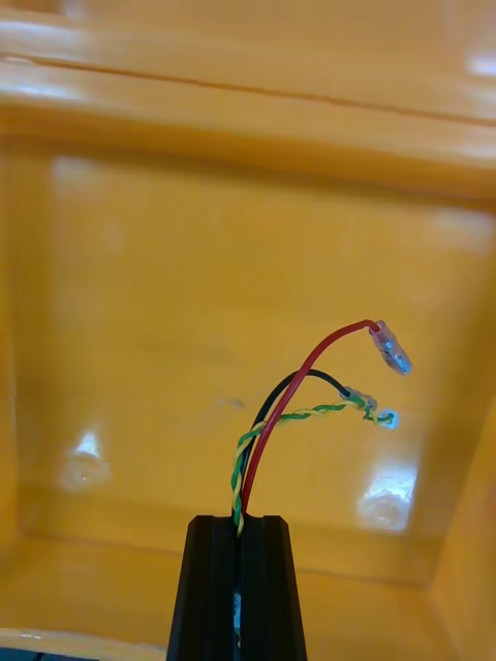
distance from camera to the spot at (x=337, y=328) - 24.0 centimetres
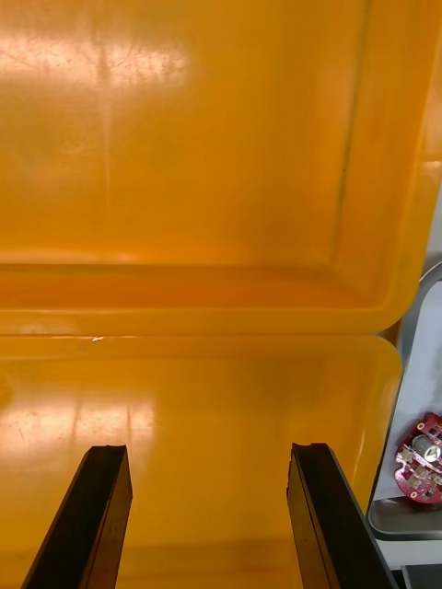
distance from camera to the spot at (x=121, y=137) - 21.8 centimetres
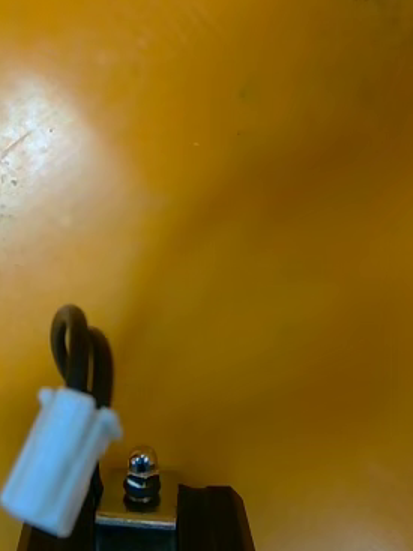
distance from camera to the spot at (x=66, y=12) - 8.8 centimetres
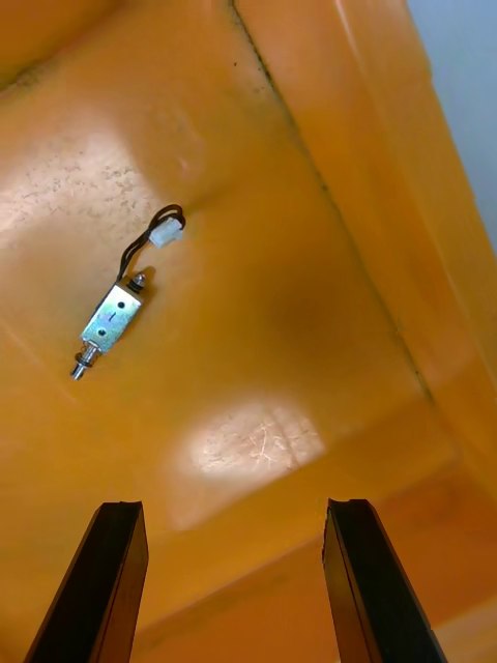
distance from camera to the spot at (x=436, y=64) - 16.2 centimetres
